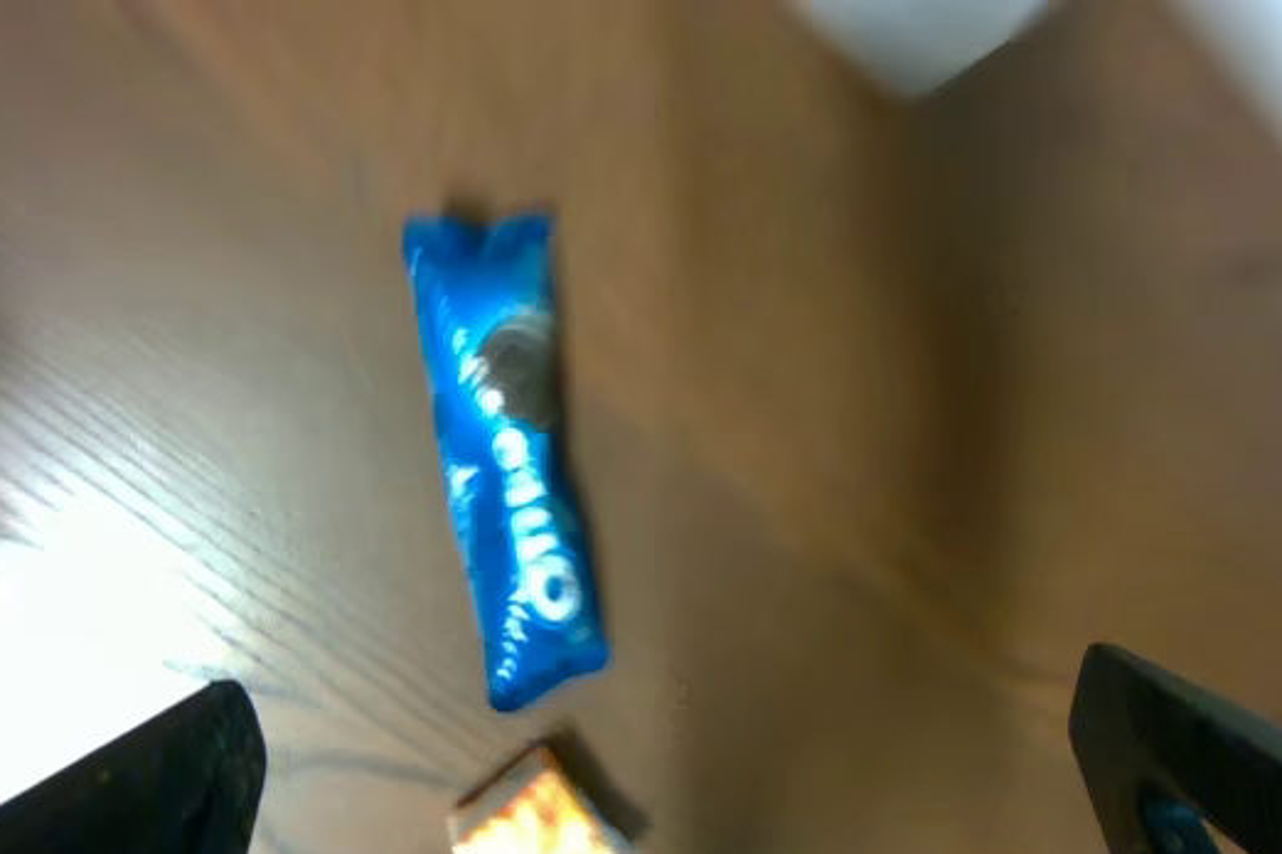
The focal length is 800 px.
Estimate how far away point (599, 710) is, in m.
0.376
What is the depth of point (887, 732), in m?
0.420
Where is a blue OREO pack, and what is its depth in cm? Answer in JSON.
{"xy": [476, 267], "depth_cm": 31.2}
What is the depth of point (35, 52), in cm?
28.3
